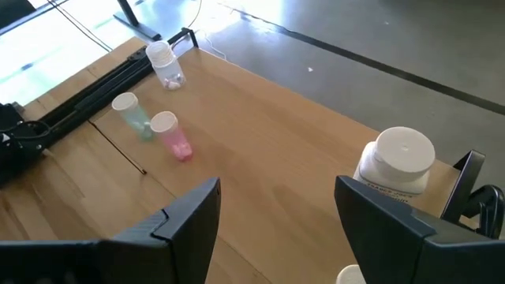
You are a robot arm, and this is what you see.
claw tip to the small white bottle at (x=167, y=68) distance: 0.287 meters
fingertips to the pink bottle at (x=166, y=127): 0.175 meters
